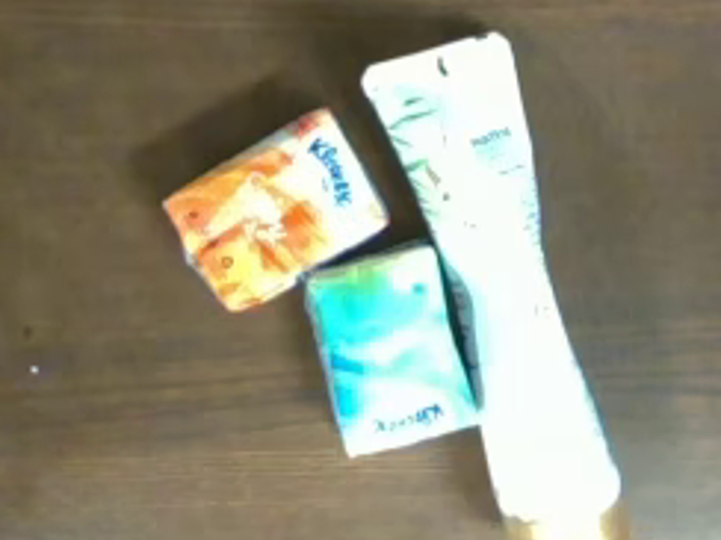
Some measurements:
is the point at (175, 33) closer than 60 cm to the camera Yes
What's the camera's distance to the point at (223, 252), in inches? I'd estimate 14.7 in.
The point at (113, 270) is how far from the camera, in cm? Approximately 39.6 cm.
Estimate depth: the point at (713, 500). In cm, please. 41.8 cm, roughly.
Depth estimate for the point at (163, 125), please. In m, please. Looks like 0.390 m.
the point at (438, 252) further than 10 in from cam Yes
